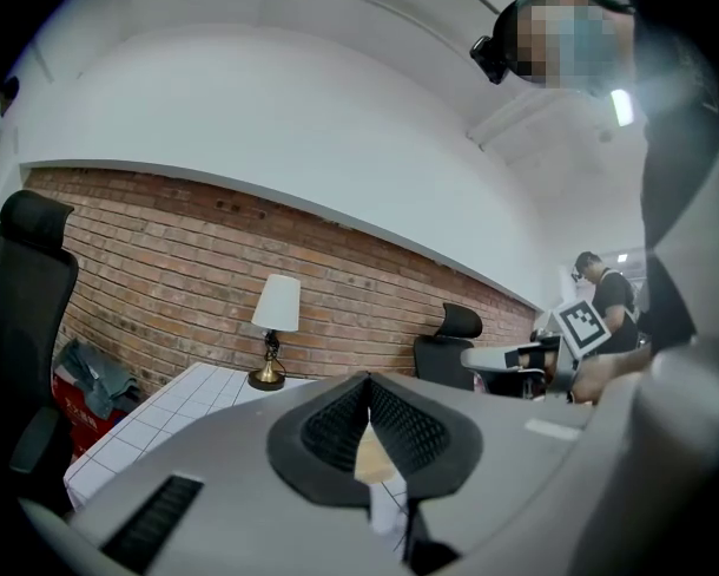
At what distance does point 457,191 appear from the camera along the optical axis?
996 mm

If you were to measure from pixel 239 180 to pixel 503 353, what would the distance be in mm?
841

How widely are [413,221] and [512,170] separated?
2224mm

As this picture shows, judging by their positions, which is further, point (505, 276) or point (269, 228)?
point (505, 276)

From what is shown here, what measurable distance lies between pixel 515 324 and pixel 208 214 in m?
2.530

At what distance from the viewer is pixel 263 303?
1.731 feet

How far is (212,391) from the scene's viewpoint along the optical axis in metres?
0.388

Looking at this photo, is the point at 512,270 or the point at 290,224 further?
the point at 512,270

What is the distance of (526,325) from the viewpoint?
64.28 inches

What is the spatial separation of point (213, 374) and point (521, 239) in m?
2.452

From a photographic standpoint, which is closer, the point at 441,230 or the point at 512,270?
the point at 441,230

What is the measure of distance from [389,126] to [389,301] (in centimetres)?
101.3

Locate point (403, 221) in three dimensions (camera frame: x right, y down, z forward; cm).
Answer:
(20.5, -31.1, 78.6)

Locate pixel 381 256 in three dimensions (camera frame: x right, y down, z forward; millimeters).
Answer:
(110, -158, 884)

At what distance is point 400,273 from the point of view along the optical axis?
3.027 ft

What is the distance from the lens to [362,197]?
2.323ft

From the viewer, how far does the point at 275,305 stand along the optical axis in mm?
531

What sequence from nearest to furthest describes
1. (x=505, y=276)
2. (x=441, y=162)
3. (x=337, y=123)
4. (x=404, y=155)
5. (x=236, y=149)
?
(x=236, y=149) < (x=337, y=123) < (x=404, y=155) < (x=441, y=162) < (x=505, y=276)

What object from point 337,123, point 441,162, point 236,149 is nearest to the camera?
point 236,149

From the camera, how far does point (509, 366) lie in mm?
156

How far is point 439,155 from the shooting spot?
96.9cm

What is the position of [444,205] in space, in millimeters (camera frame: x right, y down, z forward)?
(496, -477, 921)

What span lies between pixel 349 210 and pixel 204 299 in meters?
0.672
